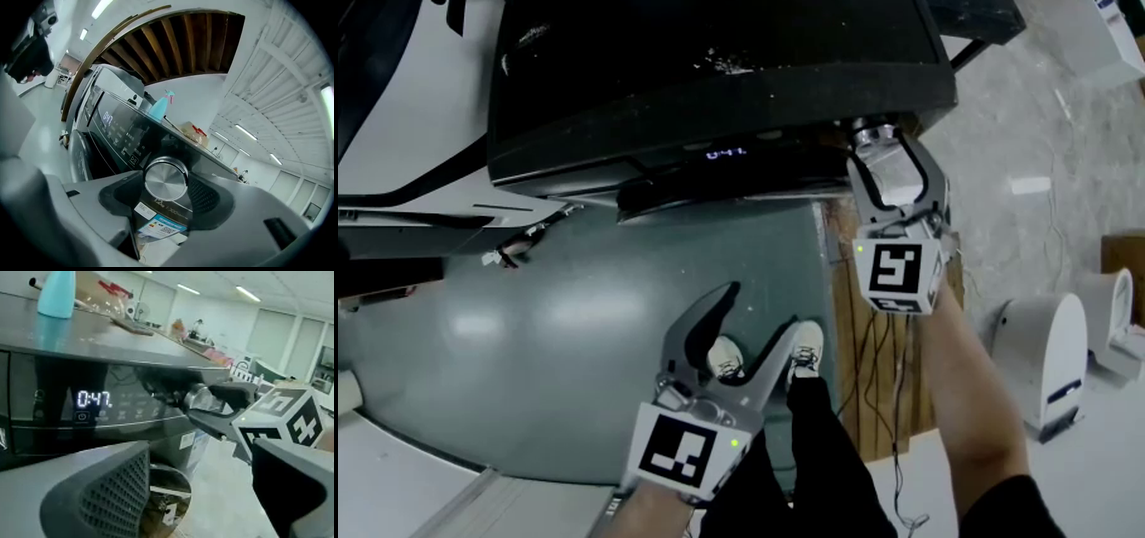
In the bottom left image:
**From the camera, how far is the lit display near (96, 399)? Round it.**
Approximately 9 inches.

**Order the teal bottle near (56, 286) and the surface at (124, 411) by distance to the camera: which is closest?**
Looks like the surface at (124, 411).

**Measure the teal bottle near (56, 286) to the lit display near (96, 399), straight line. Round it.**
Around 12 inches.

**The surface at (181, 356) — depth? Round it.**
Its depth is about 14 inches.

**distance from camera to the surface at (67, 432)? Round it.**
The camera is 9 inches from the surface at (67, 432).

